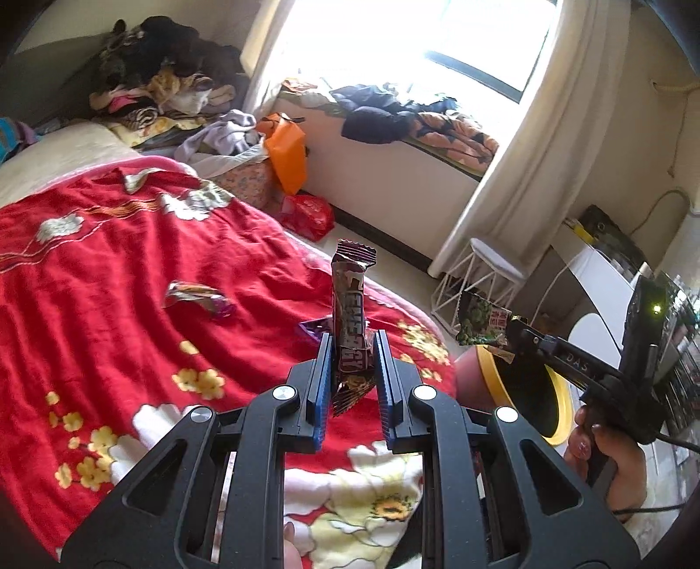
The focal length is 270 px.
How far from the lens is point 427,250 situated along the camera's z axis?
1.566 m

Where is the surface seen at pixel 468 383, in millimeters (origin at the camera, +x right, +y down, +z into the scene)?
(174, 154, 348)

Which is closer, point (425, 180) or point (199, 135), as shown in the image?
point (199, 135)

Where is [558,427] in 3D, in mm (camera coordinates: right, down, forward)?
(355, 254, 301)

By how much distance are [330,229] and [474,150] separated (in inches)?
37.75

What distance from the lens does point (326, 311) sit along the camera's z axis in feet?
1.139

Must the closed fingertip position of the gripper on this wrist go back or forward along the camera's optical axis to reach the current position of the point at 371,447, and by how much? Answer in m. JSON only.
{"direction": "forward", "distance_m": 0.082}

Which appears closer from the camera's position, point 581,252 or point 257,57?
point 581,252

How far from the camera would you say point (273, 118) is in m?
1.324

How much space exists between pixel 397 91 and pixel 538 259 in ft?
4.464

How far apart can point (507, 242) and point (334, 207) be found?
1064 millimetres

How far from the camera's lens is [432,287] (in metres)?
1.516

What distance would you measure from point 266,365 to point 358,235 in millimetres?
1503

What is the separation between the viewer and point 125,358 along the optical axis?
17.0 centimetres

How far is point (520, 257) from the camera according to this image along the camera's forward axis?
123.7 centimetres

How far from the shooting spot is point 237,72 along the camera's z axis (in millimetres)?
1263

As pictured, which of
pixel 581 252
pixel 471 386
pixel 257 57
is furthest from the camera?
pixel 257 57

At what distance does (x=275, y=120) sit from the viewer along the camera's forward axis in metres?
1.293

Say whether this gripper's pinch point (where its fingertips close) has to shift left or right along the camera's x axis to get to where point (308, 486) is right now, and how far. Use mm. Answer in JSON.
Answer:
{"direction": "left", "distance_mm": 31}

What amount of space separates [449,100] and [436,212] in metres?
0.680

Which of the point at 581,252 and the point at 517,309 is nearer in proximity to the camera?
the point at 581,252

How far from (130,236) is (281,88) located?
67.20 inches

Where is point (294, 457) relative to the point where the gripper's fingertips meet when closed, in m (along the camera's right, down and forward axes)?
(-0.045, 0.112, 0.052)

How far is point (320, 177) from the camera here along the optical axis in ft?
5.316

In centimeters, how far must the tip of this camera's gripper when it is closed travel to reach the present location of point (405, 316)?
27.1

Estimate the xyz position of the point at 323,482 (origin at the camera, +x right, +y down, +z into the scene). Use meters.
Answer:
(-0.020, 0.157, 0.163)

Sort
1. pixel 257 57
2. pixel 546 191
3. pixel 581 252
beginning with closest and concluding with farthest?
pixel 581 252 → pixel 546 191 → pixel 257 57
